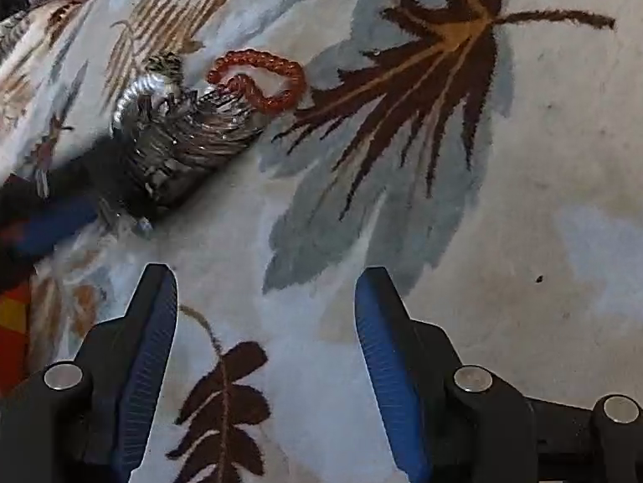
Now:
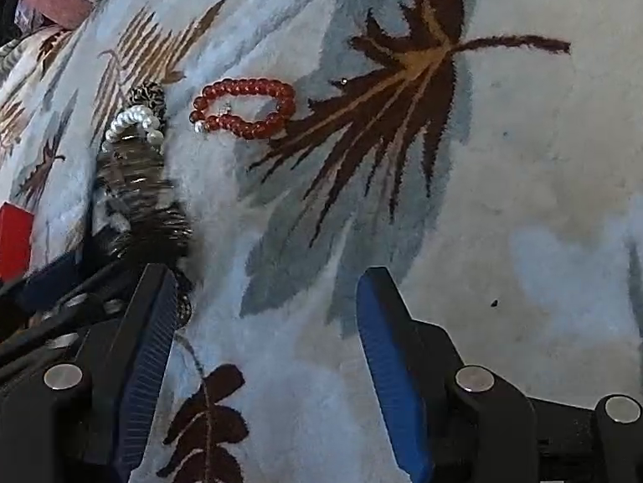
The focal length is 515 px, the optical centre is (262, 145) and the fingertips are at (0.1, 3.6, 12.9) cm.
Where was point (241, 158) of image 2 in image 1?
[265, 129]
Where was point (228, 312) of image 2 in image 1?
[249, 287]
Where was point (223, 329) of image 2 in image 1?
[245, 305]
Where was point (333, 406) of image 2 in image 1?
[363, 386]
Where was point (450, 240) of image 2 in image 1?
[491, 214]
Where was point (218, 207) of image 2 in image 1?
[239, 178]
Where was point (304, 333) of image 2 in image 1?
[332, 309]
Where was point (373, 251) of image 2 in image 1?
[408, 226]
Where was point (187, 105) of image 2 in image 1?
[205, 75]
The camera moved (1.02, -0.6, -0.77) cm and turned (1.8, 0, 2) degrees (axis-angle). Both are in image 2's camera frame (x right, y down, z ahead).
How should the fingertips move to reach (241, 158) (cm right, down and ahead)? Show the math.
Match in image 1: (265, 129)
Lens distortion: small
Corrected for the turn = (265, 129) rotated by (-1.8, 0, -2) degrees = (265, 145)
Parallax in x = 265 - 241 = 24 px
Pixels from centre = 265 - 262 = 3 px
Depth = (focal length × move right - pixels from centre × move ahead) / parallax = (515 × 1.02 - 3 × (-0.77)) / 24 = (525.3 - (-2.31)) / 24 = 527.61 / 24 = 22.0 cm
Right of the camera = (x - centre x) × depth / focal length = (241 - 262) × 22.0 / 515 = -0.9 cm
Down from the camera = (y - centre y) × depth / focal length = (158 - 145) × 22.0 / 515 = 0.6 cm
Offset = (right, down, depth) - fingertips = (-0.9, 0.6, 22.0) - (0.1, 3.6, 12.9) = (-1.0, -3.0, 9.1) cm
Between the fingers? no
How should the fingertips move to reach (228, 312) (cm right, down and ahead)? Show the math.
Match in image 1: (249, 287)
Lens distortion: too large to triangulate
Depth by eye ≈ 19.1 cm
Right of the camera ≈ -1.3 cm
Down from the camera ≈ 6.4 cm
Offset = (right, down, depth) - fingertips = (-1.3, 6.4, 19.1) - (0.1, 3.6, 12.9) = (-1.4, 2.8, 6.2) cm
Between the fingers? no
